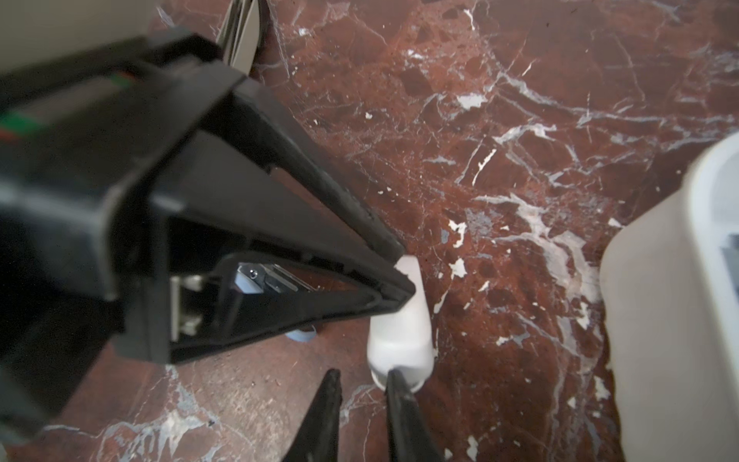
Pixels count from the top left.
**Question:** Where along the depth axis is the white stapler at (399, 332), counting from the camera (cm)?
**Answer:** 9.8 cm

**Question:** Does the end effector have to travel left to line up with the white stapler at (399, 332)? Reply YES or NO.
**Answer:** NO

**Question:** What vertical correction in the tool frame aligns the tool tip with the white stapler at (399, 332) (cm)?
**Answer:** up: 1.2 cm

